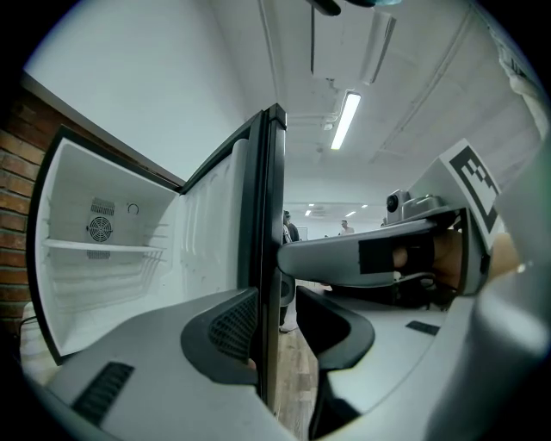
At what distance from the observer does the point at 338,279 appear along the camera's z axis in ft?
0.23

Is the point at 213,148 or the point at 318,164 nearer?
the point at 213,148

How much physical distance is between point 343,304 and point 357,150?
11.471 feet

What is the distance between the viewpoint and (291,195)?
3370 millimetres

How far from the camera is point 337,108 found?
1.31 meters

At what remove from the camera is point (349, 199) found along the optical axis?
3.20 meters

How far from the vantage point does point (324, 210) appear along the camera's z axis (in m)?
4.21

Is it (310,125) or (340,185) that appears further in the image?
(340,185)

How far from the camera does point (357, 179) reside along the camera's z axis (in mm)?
3078

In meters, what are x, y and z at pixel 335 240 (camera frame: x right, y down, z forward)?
(0.033, 0.011, 0.071)

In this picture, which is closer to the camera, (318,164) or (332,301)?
(332,301)

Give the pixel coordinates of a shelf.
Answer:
(104, 246)

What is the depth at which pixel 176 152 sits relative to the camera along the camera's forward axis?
646 mm

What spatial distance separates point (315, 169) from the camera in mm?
3186

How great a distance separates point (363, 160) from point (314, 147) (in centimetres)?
147.3

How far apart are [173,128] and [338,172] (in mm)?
3477

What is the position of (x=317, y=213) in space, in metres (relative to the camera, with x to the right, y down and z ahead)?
(1.374, -0.296, 4.379)

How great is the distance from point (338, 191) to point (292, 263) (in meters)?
3.60
